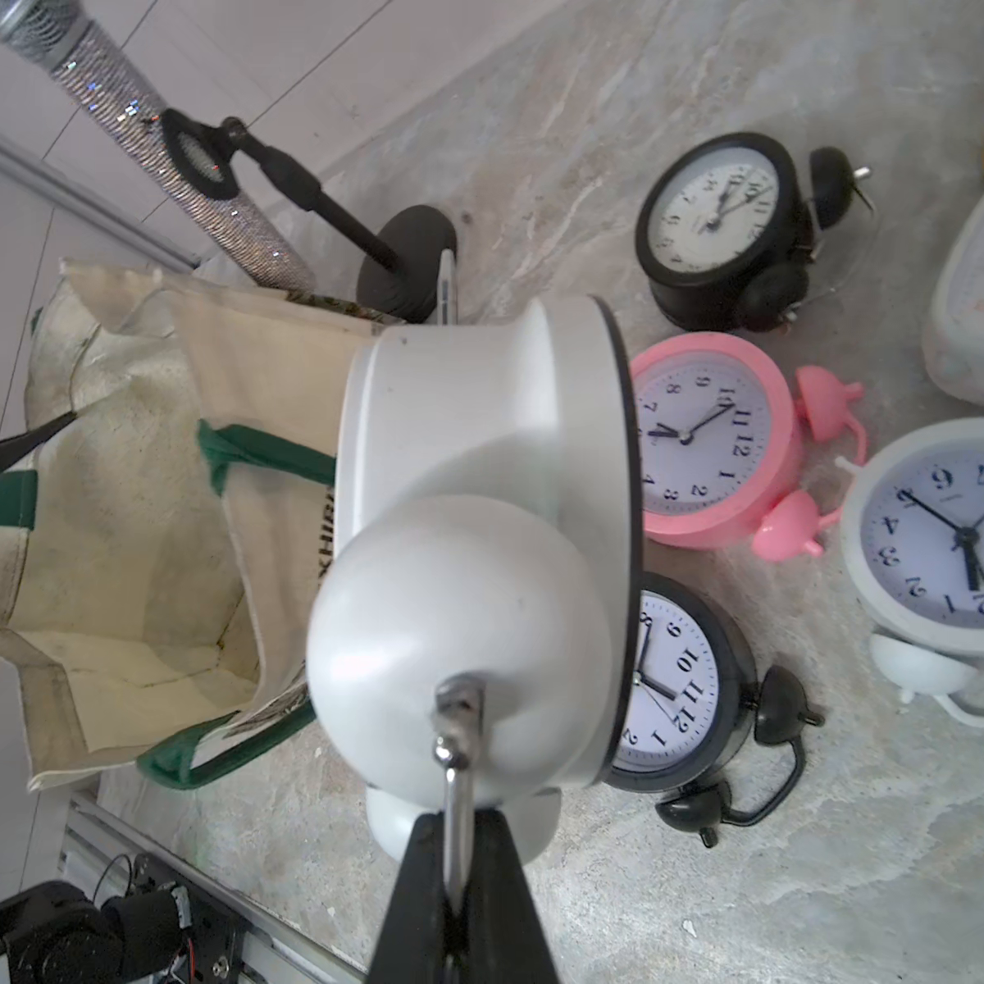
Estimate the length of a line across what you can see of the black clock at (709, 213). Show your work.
Real span ≈ 9.6 cm
Edge pixels: (653, 186), (809, 263)
Span in the image = sqrt((809 - 653)^2 + (263 - 186)^2) = 174 px
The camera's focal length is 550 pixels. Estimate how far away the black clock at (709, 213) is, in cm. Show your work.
Depth = focal length * real span / span in the image = 550 * 9.6 / 174 = 30.3 cm
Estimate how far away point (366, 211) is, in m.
0.599
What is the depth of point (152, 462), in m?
0.414
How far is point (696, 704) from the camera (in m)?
0.278
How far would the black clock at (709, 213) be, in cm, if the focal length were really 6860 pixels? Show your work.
Depth = focal length * real span / span in the image = 6860 * 9.6 / 174 = 378.5 cm
